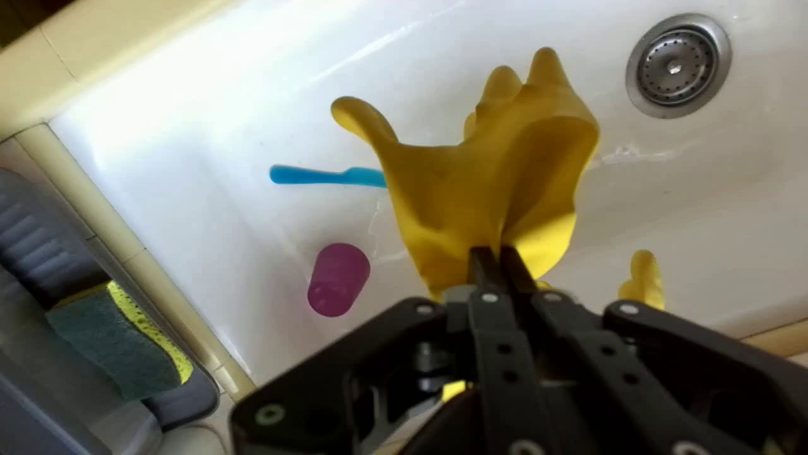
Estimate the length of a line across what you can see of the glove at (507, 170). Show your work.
True size ≈ 8.0 cm
Edges: (391, 199), (595, 149)
Size in pixels = √((595 - 391)² + (199 - 149)²) = 210 px
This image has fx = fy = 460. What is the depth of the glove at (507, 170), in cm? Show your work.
Depth = focal length × true size / size in pixels = 460 × 8.0 / 210 = 17.5 cm
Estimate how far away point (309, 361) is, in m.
0.100
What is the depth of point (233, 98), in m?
0.558
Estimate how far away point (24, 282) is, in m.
0.424
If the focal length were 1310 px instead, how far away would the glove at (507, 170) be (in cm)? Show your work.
Depth = focal length × true size / size in pixels = 1310 × 8.0 / 210 = 49.9 cm
